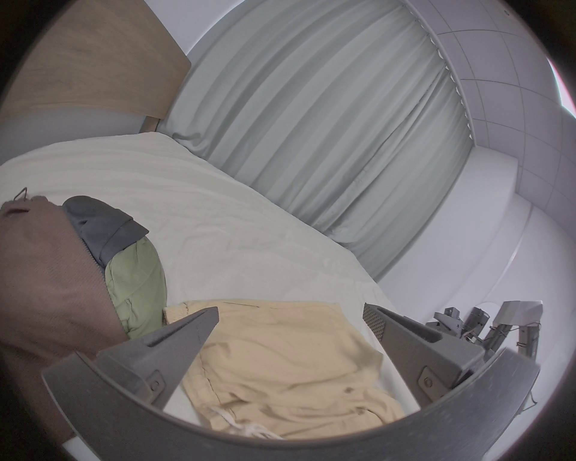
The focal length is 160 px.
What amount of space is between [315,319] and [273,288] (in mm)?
124

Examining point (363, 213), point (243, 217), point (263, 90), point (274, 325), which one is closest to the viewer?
point (274, 325)

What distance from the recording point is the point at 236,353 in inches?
5.86

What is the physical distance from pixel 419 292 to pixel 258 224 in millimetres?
2098

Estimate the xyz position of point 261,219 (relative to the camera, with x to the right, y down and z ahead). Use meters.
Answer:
(-0.117, -0.050, 0.688)

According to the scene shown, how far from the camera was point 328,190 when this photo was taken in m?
1.23

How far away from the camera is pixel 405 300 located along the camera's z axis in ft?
5.15

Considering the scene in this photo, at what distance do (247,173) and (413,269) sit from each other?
2176 mm

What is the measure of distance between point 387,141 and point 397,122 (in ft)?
0.71

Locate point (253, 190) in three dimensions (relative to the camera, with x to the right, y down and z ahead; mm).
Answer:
(-227, -273, 1020)

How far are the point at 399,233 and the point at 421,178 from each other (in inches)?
27.24

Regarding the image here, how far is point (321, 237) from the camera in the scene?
122.3 centimetres

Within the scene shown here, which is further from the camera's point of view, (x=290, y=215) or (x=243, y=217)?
(x=290, y=215)

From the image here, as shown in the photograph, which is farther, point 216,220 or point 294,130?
point 294,130

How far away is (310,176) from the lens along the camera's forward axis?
1102mm

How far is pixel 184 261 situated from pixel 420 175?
200.5 cm

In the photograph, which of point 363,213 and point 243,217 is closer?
point 243,217

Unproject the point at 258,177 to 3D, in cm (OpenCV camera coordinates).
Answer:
(-20.5, -38.1, 106.3)

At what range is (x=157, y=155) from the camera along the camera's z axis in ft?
1.53

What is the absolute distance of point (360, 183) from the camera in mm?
1187

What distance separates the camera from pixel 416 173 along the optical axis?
4.128ft

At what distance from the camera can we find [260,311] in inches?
10.40

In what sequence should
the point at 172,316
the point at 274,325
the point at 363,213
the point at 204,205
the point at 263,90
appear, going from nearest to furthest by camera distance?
the point at 172,316 → the point at 274,325 → the point at 204,205 → the point at 263,90 → the point at 363,213
